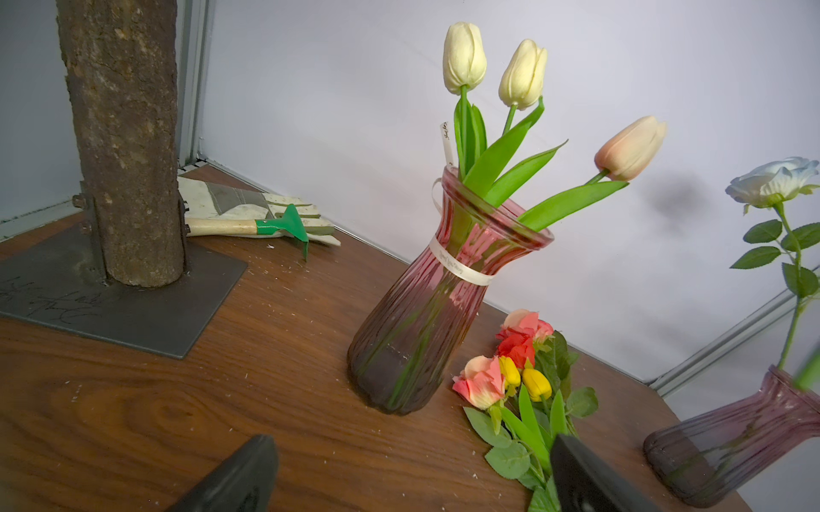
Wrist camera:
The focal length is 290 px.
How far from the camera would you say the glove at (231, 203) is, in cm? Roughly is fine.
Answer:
About 41 cm
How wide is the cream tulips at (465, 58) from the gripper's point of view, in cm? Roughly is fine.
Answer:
About 3 cm
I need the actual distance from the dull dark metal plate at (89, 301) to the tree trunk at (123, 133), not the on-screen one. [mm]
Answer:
About 133 mm
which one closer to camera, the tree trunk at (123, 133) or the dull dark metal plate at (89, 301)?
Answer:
The tree trunk
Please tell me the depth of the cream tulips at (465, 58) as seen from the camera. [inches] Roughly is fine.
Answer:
About 9 in
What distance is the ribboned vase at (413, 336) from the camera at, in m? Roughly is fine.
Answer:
About 0.25 m
